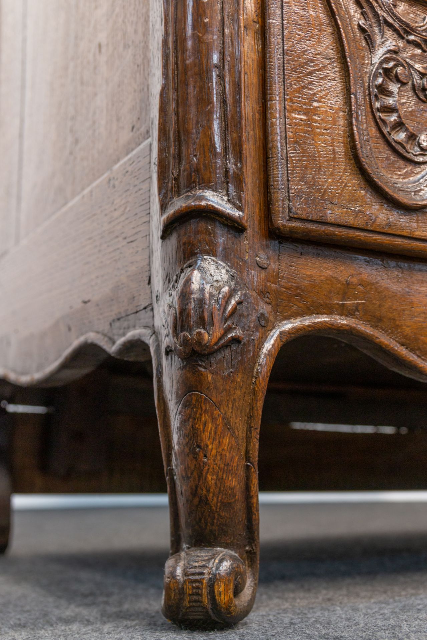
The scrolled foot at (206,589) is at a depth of 78.8 centimetres.
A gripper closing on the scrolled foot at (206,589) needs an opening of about 7.0 centimetres.
